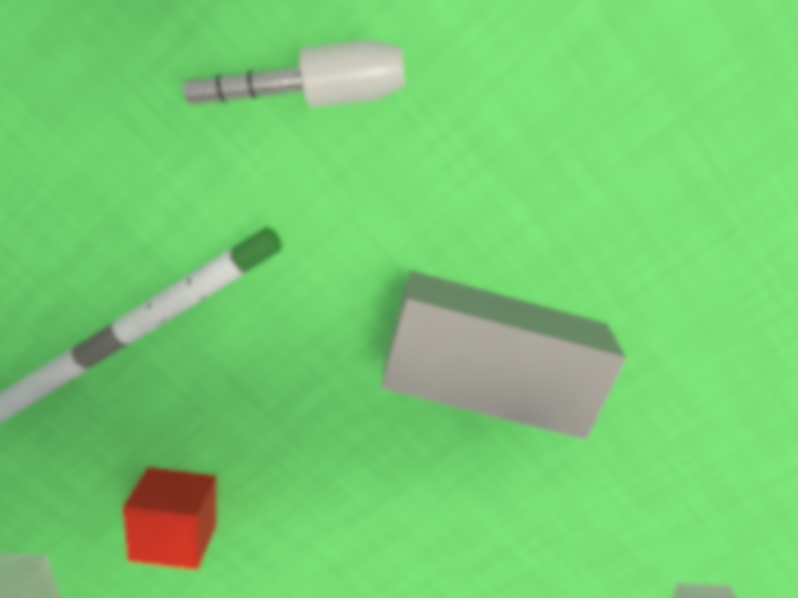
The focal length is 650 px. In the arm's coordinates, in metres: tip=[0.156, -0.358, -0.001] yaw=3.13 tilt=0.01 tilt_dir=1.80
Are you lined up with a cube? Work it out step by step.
Cube: at (170, 518)
Where the gripper would land: (389, 357)
Offset right in the image ≈ -0.065 m
Offset up in the image ≈ -0.046 m
Image right, in the arm's axes = (cos(yaw), sin(yaw)) = (cos(3.13), sin(3.13)) = (-1.000, 0.012)
Image up, in the arm's axes = (-sin(yaw), cos(yaw)) = (-0.012, -1.000)
Move = offset right · image right + offset up · image up = -0.065 · (-1.000, 0.012) + (-0.046) · (-0.012, -1.000) = (0.066, 0.045) m
Goal = tip + move = (0.156, -0.358) + (0.066, 0.045) = (0.222, -0.313) m
Distance to move = √(0.066² + 0.045²) = 0.080 m
Lined up (within 0.02 m)? 0.080 ≥ 0.02, so no
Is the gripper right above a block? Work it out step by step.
Block: at (500, 357)
Where the gripper would land: (389, 357)
Offset right in the image ≈ 0.030 m
Offset up in the image ≈ 0.012 m
Image right, in the arm's axes = (cos(yaw), sin(yaw)) = (cos(3.13), sin(3.13)) = (-1.000, 0.012)
Image up, in the arm's axes = (-sin(yaw), cos(yaw)) = (-0.012, -1.000)
Move = offset right · image right + offset up · image up = 0.030 · (-1.000, 0.012) + 0.012 · (-0.012, -1.000) = (-0.030, -0.012) m
Goal = tip + move = (0.156, -0.358) + (-0.030, -0.012) = (0.126, -0.370) m
Distance to move = √((-0.030)² + (-0.012)²) = 0.032 m
Lined up (within 0.02 m)? 0.032 ≥ 0.02, so no
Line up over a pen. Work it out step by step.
Pen: at (128, 328)
Where the gripper would land: (389, 357)
Offset right in the image ≈ -0.074 m
Offset up in the image ≈ 0.010 m
Image right, in the arm's axes = (cos(yaw), sin(yaw)) = (cos(3.13), sin(3.13)) = (-1.000, 0.012)
Image up, in the arm's axes = (-sin(yaw), cos(yaw)) = (-0.012, -1.000)
Move = offset right · image right + offset up · image up = -0.074 · (-1.000, 0.012) + 0.010 · (-0.012, -1.000) = (0.074, -0.011) m
Goal = tip + move = (0.156, -0.358) + (0.074, -0.011) = (0.230, -0.369) m
Distance to move = √(0.074² + (-0.011)²) = 0.075 m
Already lined up (within 0.02 m)? 0.075 ≥ 0.02, so no
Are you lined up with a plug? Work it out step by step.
Plug: at (315, 76)
Where the gripper would land: (389, 357)
Offset right in the image ≈ -0.017 m
Offset up in the image ≈ 0.078 m
Image right, in the arm's axes = (cos(yaw), sin(yaw)) = (cos(3.13), sin(3.13)) = (-1.000, 0.012)
Image up, in the arm's axes = (-sin(yaw), cos(yaw)) = (-0.012, -1.000)
Move = offset right · image right + offset up · image up = -0.017 · (-1.000, 0.012) + 0.078 · (-0.012, -1.000) = (0.016, -0.078) m
Goal = tip + move = (0.156, -0.358) + (0.016, -0.078) = (0.172, -0.436) m
Distance to move = √(0.016² + (-0.078)²) = 0.080 m
Lined up (within 0.02 m)? 0.080 ≥ 0.02, so no
